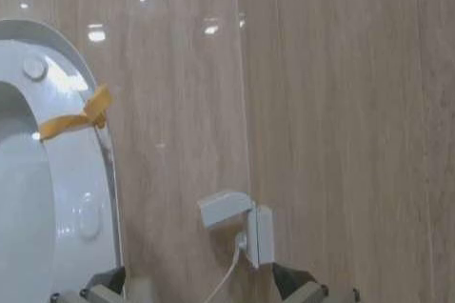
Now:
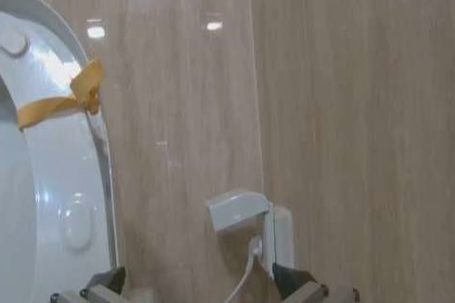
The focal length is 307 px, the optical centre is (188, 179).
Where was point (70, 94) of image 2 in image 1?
[82, 113]
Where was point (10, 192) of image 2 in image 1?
[31, 193]
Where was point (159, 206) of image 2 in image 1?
[156, 205]
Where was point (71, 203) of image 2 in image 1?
[83, 202]
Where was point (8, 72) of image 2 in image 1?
[30, 94]
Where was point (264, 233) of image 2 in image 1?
[248, 229]
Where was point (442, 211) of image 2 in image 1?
[373, 207]
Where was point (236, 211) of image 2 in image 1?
[223, 209]
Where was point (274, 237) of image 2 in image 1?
[257, 232]
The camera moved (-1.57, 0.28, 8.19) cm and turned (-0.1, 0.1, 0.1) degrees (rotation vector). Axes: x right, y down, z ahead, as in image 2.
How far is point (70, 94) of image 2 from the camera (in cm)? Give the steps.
Match in image 1: (82, 113)
Lens distortion: small, but non-square pixels can throw off triangulation
Estimated depth ≈ 37.5 cm
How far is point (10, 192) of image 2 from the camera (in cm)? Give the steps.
Match in image 1: (31, 193)
Lens distortion: small
With the camera's turn undone = (31, 193) rotated by (0.1, -0.1, -0.1) degrees = (30, 193)
Parallax in x = 30 - 10 = 20 px
Pixels from centre = 30 - 188 = -158 px
Depth = (focal length × move right - pixels from centre × move ahead) / parallax = (307 × (-1.57) - (-158) × 8.19) / 20 = (-481.99 - (-1294.02)) / 20 = 812.03 / 20 = 40.6 cm
